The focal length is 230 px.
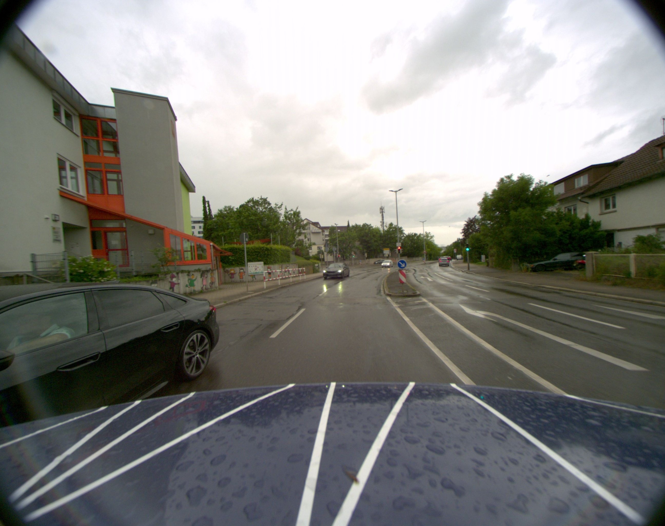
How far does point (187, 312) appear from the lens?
347cm

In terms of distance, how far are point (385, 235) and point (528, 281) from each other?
66.0 metres

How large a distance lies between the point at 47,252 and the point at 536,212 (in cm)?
2977

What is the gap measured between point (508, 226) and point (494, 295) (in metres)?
12.8

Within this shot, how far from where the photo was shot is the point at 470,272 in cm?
2429

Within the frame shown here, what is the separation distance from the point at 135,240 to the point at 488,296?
744 inches

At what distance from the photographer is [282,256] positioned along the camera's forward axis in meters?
24.0

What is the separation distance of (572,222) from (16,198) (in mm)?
33153

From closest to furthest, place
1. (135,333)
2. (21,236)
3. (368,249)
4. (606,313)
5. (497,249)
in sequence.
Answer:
1. (135,333)
2. (606,313)
3. (21,236)
4. (497,249)
5. (368,249)

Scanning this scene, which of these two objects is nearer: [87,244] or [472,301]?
[472,301]

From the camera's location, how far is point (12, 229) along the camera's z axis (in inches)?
352

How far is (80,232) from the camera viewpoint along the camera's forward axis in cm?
1312

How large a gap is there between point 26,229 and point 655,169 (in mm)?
33139

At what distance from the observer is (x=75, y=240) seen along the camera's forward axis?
13.0 metres

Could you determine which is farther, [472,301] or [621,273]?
[621,273]

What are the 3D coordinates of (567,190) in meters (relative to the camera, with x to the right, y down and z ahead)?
(23.30, -7.46, 23.26)

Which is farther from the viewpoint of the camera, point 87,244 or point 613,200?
point 613,200

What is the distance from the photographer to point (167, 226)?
572 inches

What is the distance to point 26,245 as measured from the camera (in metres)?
9.46

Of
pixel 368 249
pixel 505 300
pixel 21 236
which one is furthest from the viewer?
pixel 368 249

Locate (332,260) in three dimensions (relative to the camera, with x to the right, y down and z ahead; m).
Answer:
(-0.57, -1.58, 73.60)

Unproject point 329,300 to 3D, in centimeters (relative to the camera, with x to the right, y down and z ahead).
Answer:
(-21, 153, 1022)

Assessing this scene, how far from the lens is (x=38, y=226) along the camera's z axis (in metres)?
10.1
